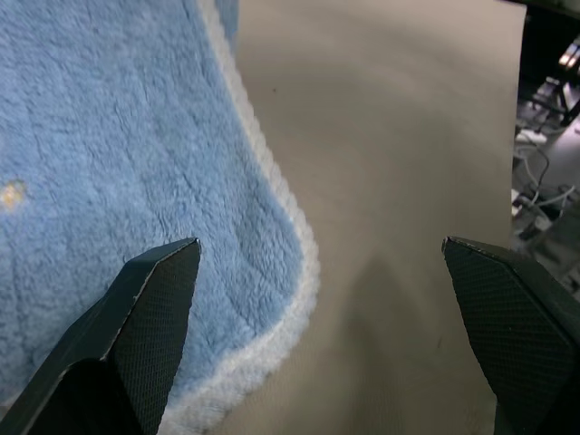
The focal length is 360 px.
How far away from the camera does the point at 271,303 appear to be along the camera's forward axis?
0.341ft

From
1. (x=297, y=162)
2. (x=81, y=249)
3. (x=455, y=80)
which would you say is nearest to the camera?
(x=81, y=249)

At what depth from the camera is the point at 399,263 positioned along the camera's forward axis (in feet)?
0.420

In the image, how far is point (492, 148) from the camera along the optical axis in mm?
207

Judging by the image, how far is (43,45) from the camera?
0.098 metres

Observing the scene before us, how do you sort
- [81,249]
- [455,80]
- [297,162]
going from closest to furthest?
[81,249]
[297,162]
[455,80]

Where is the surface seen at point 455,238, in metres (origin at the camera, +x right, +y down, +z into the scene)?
(0.047, 0.006, 0.100)

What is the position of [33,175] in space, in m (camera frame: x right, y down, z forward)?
(-0.066, -0.011, 0.091)

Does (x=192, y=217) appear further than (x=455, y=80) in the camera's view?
No

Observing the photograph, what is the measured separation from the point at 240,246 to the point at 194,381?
0.041 m

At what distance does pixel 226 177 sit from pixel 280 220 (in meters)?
0.024

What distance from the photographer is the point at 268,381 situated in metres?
0.092

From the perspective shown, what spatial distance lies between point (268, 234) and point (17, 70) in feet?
0.275

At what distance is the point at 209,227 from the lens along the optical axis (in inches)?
4.34

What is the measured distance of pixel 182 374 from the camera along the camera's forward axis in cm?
8.8

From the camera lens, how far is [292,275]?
4.39 inches

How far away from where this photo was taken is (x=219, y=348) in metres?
0.093

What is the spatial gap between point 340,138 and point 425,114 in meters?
0.077

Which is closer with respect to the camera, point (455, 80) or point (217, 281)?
point (217, 281)

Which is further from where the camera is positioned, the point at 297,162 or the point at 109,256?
the point at 297,162

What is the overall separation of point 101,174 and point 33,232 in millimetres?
23

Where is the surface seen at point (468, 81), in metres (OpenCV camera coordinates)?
(0.140, -0.108, 0.276)
